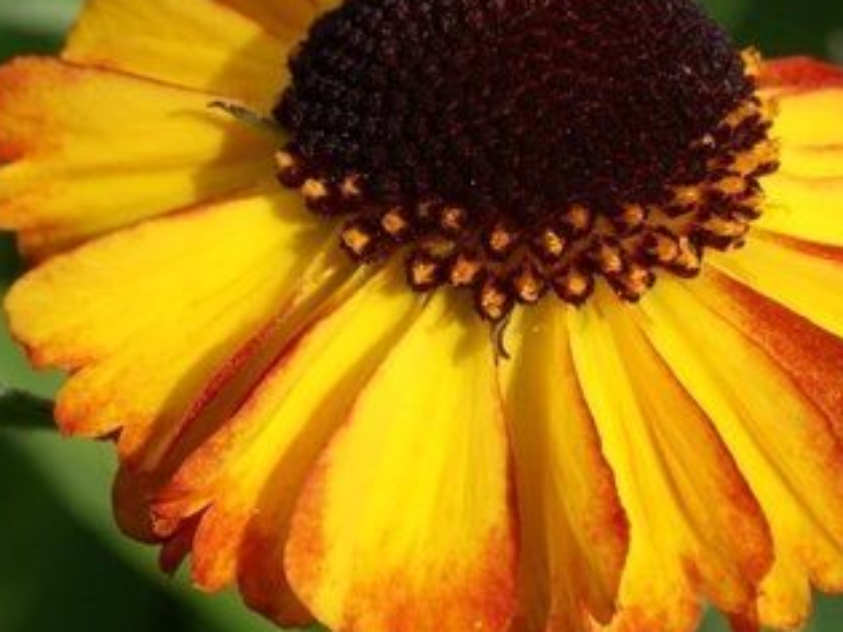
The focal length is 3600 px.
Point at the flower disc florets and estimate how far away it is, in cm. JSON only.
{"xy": [523, 121], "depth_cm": 16.1}
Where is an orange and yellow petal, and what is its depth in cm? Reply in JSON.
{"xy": [557, 510], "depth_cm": 15.7}
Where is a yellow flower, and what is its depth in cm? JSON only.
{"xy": [507, 290], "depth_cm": 16.1}
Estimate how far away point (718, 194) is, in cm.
16.5
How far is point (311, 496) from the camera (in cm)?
15.4
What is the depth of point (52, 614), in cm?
29.2
